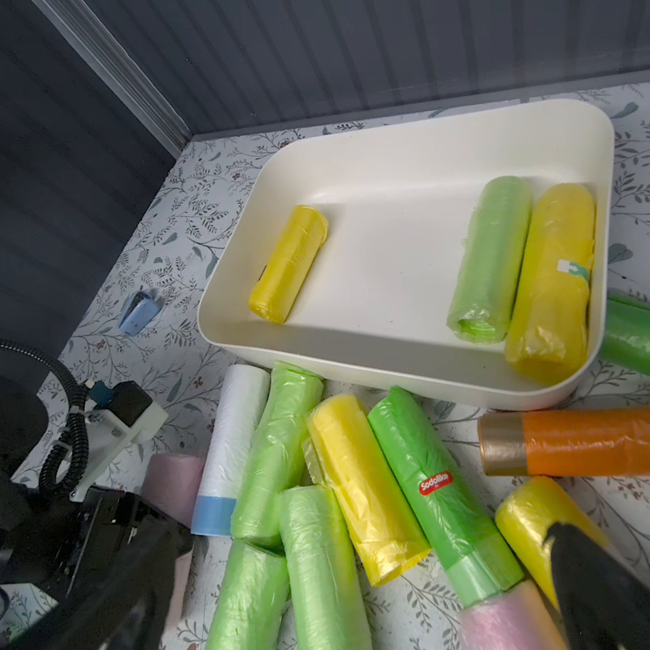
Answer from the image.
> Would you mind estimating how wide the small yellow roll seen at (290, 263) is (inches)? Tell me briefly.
Probably around 1.7 in.
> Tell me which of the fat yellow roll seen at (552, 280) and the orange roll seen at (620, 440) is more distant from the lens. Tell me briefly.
The fat yellow roll lies farther out.
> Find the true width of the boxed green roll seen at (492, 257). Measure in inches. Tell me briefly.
Just about 1.9 in.
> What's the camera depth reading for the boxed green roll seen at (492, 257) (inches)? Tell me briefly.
Its depth is about 12.6 in.
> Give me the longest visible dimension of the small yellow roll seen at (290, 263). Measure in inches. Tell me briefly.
5.2 in or so.
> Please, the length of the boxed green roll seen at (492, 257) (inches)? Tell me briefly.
That's around 5.8 in.
